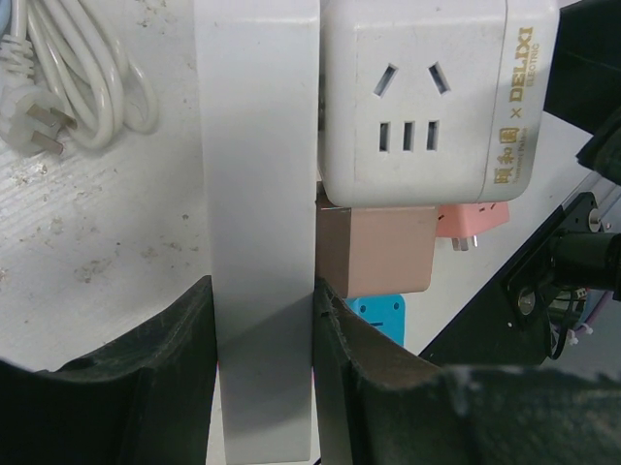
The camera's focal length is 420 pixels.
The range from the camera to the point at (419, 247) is 15 centimeters.
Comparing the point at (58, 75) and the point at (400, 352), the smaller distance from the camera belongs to the point at (400, 352).
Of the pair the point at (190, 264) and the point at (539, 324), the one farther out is the point at (539, 324).
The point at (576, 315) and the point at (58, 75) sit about 59 centimeters from each other.
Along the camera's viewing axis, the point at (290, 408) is 14 centimeters out.
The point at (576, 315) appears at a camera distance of 53 centimeters.
